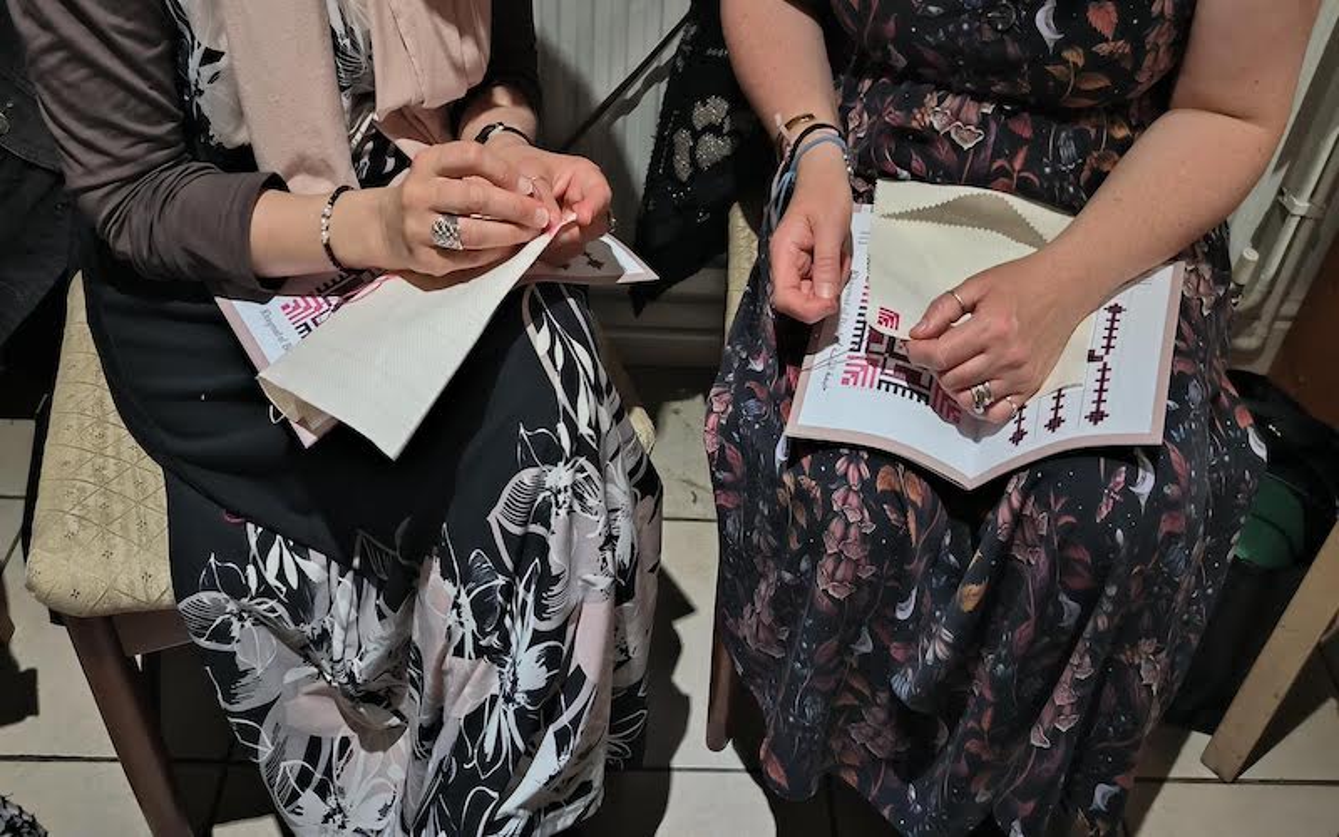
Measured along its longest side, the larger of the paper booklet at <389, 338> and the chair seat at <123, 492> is the chair seat.
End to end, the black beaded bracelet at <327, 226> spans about 0.06m.
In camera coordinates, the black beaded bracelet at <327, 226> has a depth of 1.46m.
